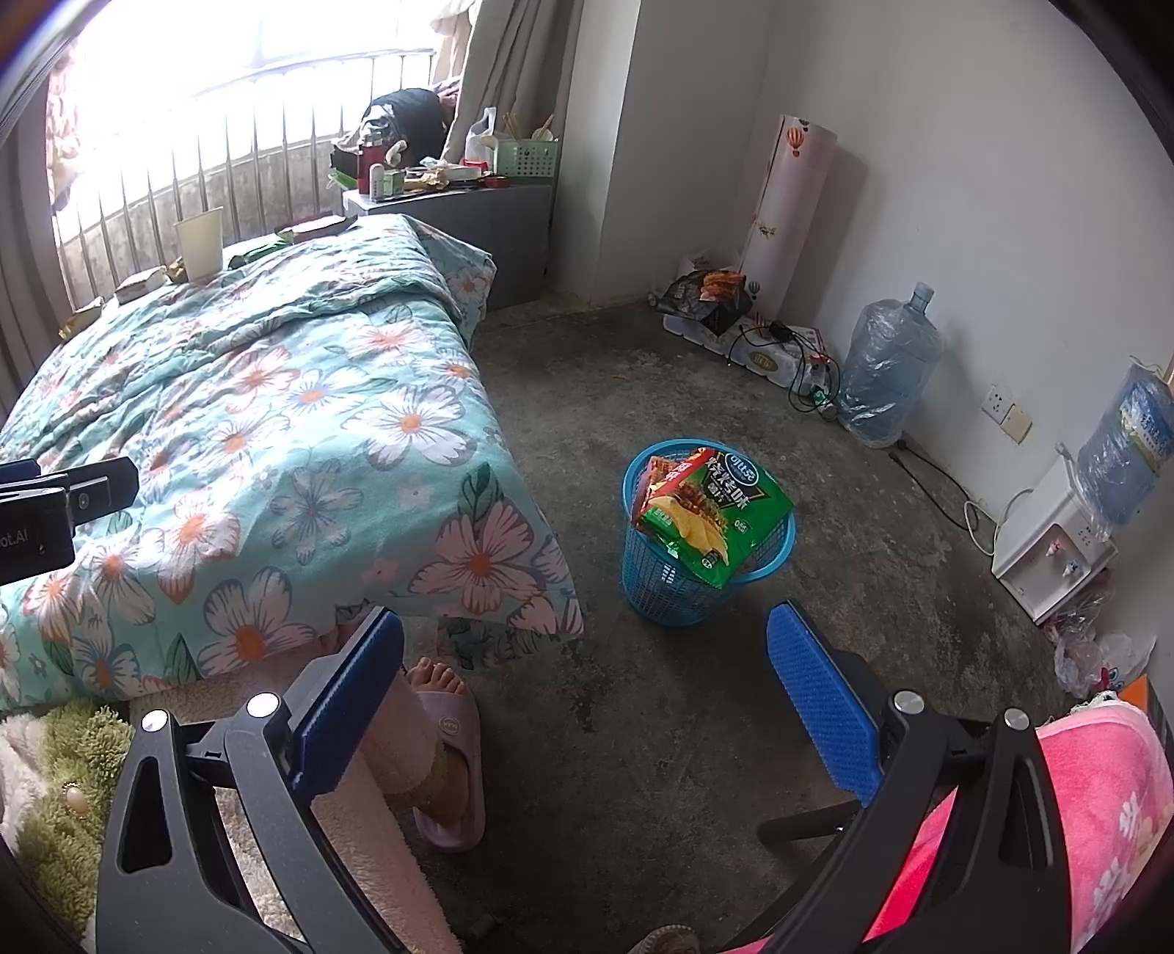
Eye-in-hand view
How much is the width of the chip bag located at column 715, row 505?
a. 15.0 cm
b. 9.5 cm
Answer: a
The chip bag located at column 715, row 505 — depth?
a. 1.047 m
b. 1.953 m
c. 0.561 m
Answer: c
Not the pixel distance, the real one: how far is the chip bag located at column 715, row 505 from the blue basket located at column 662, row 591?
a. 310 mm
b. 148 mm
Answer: b
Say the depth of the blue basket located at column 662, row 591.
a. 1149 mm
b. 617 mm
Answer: b
